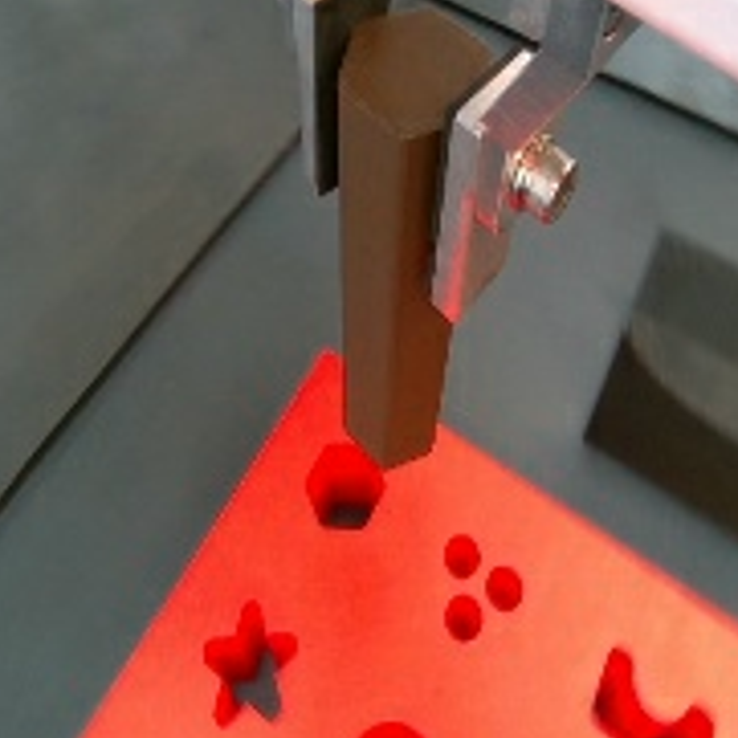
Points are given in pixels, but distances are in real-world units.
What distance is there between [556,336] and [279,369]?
16.9 centimetres

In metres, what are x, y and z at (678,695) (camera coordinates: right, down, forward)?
(0.121, 0.096, 0.253)

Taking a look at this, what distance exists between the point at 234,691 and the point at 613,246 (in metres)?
0.308

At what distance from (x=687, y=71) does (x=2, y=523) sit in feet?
1.689

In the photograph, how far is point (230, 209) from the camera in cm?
43.2

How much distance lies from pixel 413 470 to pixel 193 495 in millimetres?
128

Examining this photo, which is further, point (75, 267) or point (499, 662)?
point (75, 267)

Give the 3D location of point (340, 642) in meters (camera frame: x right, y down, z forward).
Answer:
(-0.012, 0.084, 0.263)

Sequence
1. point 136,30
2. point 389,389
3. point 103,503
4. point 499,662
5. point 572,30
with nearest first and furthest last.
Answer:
point 572,30 → point 389,389 → point 499,662 → point 103,503 → point 136,30

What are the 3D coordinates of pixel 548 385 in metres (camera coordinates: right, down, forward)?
(0.105, 0.007, 0.376)

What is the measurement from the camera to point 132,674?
0.259m

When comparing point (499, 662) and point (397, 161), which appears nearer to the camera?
point (397, 161)

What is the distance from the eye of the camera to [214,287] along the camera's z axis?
0.412 metres

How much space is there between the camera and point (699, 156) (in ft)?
1.501

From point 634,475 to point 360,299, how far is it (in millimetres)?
244

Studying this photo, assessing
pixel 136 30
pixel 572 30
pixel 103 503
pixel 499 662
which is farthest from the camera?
pixel 136 30

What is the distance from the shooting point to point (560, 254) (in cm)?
41.9

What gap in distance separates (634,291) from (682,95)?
0.492ft

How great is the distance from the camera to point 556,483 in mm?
349

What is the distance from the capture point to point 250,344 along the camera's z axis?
39.2cm

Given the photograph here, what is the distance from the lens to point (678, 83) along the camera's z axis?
47.6cm

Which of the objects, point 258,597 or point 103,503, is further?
point 103,503

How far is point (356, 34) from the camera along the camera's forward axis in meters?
0.137
